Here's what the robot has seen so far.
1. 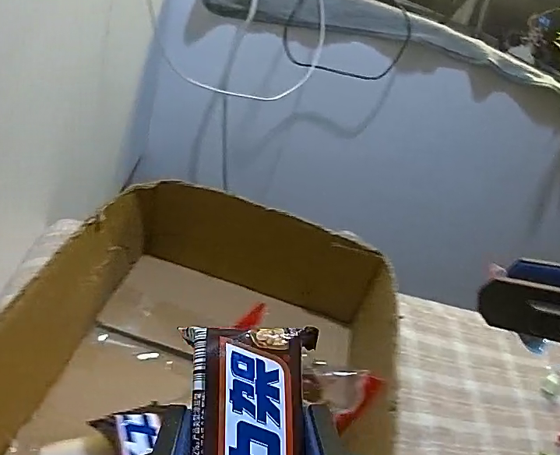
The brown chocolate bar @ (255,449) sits 0.10 metres from the camera.
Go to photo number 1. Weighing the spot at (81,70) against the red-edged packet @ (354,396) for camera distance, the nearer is the red-edged packet @ (354,396).
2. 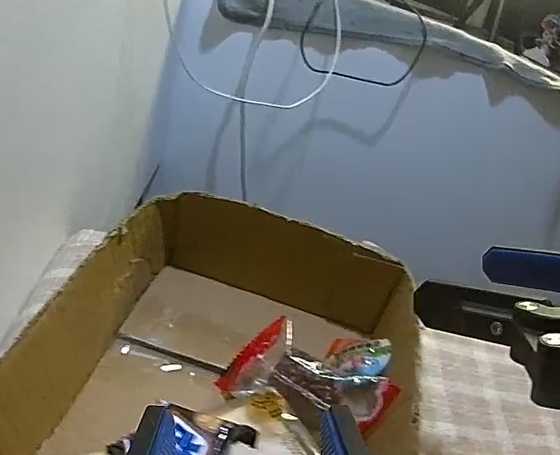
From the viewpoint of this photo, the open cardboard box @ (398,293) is 0.29 metres away.
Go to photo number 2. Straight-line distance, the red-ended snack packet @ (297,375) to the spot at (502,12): 0.80 metres.
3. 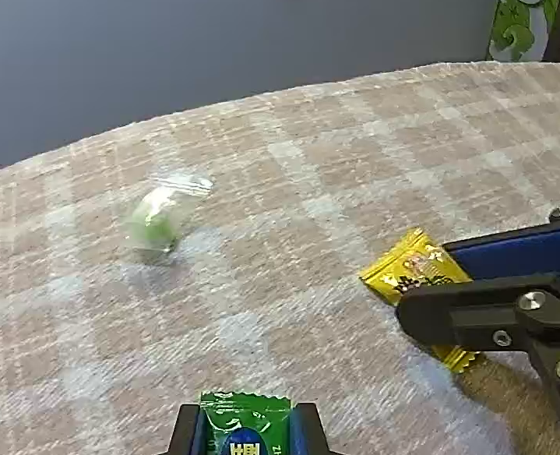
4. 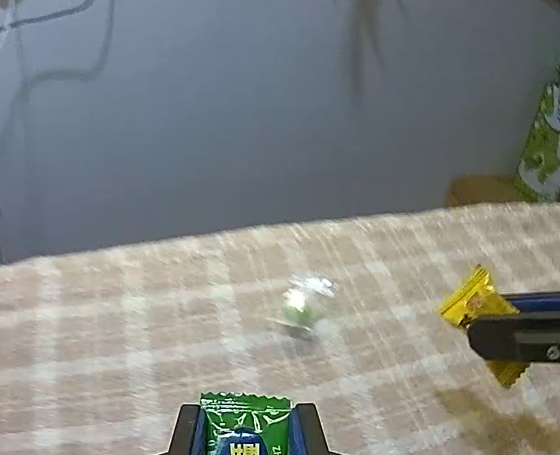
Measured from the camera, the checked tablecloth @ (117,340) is 0.23 metres away.
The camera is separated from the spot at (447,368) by 0.24 metres.
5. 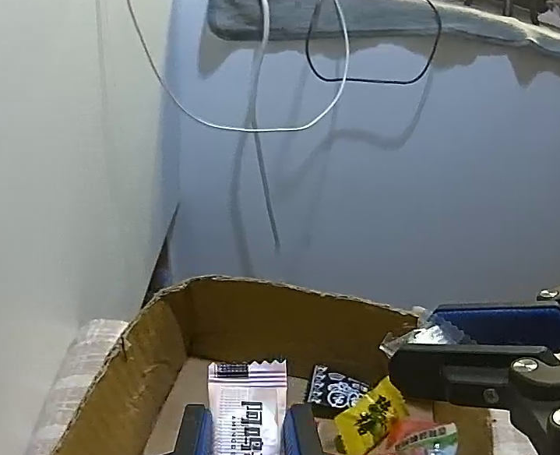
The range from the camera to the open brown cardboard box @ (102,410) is 0.19 metres.
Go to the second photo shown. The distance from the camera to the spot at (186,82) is 0.69 metres.
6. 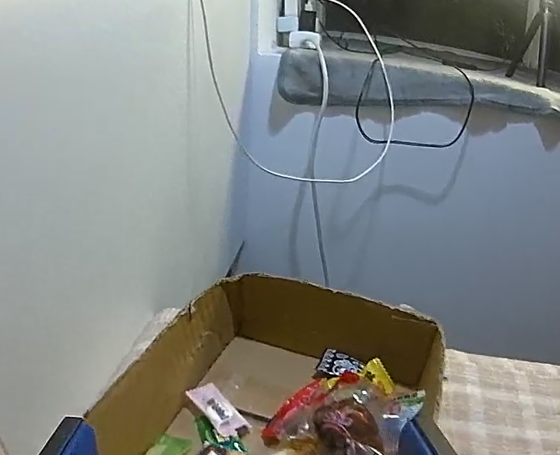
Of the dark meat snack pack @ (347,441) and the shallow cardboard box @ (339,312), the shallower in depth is the dark meat snack pack.
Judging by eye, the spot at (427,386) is 0.29 metres from the camera.
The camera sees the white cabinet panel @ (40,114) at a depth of 0.23 metres.
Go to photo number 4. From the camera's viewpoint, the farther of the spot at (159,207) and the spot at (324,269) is the spot at (159,207).
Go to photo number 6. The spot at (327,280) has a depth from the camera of 0.85 metres.
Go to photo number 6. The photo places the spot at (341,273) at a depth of 0.84 metres.
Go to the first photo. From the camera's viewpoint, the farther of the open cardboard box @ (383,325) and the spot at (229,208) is the spot at (229,208).
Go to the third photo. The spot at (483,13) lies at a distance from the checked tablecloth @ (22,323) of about 0.90 metres.
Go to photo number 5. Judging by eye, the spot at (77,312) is 0.32 metres from the camera.
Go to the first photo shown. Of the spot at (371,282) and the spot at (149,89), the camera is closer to the spot at (371,282).
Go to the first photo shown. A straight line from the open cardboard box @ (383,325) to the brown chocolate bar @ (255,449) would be 0.17 metres long.
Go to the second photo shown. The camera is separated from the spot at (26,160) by 0.26 metres.
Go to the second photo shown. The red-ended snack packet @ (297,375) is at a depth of 0.23 metres.
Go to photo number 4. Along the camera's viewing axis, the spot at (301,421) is 0.11 metres out.
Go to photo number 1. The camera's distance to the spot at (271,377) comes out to 0.11 metres.
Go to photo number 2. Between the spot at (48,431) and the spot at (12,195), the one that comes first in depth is the spot at (48,431).
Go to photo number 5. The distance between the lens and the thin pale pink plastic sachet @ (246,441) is 0.11 metres.
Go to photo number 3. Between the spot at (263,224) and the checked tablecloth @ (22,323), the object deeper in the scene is the spot at (263,224).
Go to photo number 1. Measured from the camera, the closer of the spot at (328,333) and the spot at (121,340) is the spot at (121,340).
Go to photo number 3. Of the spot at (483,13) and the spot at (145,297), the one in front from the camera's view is the spot at (145,297).
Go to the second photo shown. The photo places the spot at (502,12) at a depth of 0.74 metres.
